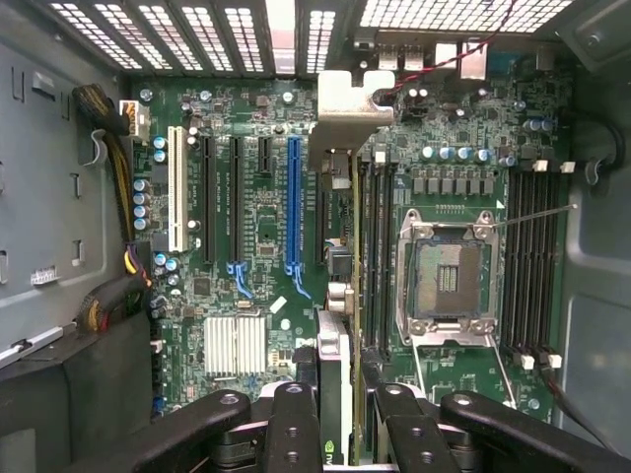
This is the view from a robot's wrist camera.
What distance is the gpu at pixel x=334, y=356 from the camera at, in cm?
Close to 13.3 centimeters.
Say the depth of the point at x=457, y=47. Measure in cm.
The point at x=457, y=47 sits about 25.6 centimeters away.
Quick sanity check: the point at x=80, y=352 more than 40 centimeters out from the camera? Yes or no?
no
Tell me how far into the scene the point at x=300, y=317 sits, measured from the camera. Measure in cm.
It's about 29.2 centimeters away.
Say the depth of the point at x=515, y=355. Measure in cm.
Depth: 28.2 centimeters.
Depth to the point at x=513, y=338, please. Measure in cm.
About 29.8 centimeters.
